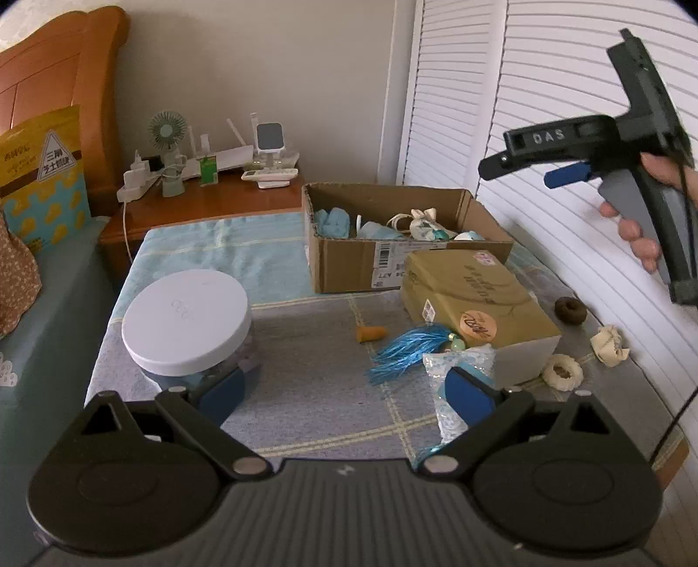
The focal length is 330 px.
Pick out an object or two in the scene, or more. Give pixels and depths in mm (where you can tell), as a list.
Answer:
- clear packet [438,366]
- orange earplug [371,334]: 288 mm
- closed brown parcel [471,292]: 255 mm
- box [349,266]: 319 mm
- white-lidded jar [186,321]: 201 mm
- blue tassel [408,349]: 256 mm

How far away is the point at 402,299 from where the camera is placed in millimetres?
326

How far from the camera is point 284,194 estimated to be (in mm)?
697

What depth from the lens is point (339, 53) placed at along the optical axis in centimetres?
77.0

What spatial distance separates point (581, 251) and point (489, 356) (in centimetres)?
31.0

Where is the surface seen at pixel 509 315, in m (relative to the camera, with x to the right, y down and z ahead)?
(0.131, 0.018, 0.235)

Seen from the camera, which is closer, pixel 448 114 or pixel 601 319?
pixel 601 319

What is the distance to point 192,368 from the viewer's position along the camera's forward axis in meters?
0.18

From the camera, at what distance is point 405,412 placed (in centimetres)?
23.5

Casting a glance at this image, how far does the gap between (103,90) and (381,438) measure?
91.8 centimetres

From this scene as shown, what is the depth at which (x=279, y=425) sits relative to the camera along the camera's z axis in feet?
0.73

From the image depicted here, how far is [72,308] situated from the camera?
0.45 metres

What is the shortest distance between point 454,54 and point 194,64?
69.7 cm

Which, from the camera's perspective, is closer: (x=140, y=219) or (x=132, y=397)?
(x=132, y=397)

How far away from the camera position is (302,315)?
12.35 inches

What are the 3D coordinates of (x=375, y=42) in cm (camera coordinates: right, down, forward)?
(9.1, -75.7, 76.5)

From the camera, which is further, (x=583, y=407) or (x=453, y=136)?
(x=453, y=136)

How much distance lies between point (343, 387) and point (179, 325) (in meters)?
0.13
